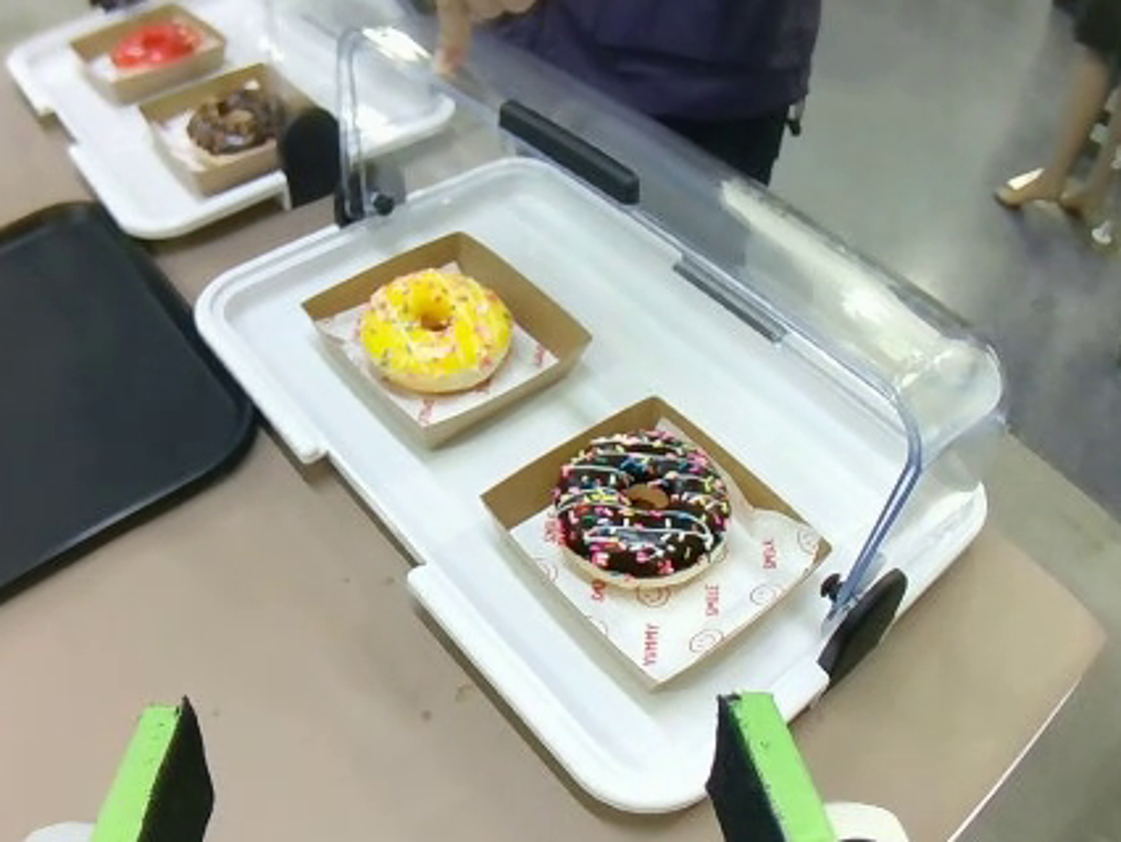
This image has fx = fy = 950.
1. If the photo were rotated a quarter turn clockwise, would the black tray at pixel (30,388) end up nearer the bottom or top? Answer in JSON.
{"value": "top"}
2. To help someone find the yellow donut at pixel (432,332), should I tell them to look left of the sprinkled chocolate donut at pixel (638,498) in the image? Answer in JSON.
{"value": "yes"}
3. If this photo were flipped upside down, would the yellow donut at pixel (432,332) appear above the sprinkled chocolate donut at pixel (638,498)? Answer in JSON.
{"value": "no"}
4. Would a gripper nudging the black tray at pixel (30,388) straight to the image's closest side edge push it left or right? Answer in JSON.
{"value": "left"}
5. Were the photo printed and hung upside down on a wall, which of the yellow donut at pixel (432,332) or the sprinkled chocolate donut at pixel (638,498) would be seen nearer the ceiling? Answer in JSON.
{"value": "the sprinkled chocolate donut"}
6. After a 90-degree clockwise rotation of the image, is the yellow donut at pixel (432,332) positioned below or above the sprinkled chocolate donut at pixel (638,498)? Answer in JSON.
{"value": "above"}
